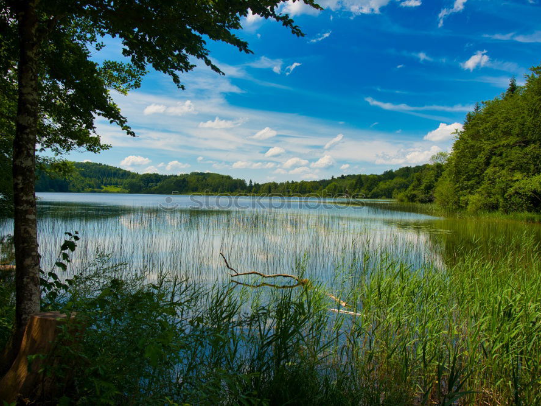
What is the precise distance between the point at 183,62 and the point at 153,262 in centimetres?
600

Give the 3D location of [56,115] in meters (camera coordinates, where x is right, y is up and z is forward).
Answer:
(-3.45, 1.41, 4.67)

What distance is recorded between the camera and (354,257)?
873 centimetres

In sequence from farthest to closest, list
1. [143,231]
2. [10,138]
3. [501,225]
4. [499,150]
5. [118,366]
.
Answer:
[499,150] → [501,225] → [143,231] → [10,138] → [118,366]

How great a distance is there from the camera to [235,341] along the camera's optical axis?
11.6ft

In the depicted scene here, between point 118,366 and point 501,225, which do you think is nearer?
point 118,366

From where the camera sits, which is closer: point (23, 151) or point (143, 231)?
point (23, 151)

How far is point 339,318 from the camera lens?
198 inches

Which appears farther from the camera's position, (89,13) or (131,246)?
(131,246)

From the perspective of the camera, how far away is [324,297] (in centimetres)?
580

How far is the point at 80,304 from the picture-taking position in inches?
84.8

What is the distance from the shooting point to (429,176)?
193 ft

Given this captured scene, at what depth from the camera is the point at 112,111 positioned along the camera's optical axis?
13.3 feet

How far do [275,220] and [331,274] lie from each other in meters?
11.0

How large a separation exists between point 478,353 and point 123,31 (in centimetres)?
569

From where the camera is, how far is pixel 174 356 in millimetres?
2342

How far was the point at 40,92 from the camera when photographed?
14.2ft

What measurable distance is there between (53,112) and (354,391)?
18.8ft

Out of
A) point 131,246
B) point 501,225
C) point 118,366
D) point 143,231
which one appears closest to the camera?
point 118,366

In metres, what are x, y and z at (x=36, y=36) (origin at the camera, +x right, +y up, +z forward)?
(-2.15, 1.53, 2.66)

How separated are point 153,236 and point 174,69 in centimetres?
968

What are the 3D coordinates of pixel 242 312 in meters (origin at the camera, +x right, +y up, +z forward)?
(-0.52, -2.00, 5.39)

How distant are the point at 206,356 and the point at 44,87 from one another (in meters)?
4.49
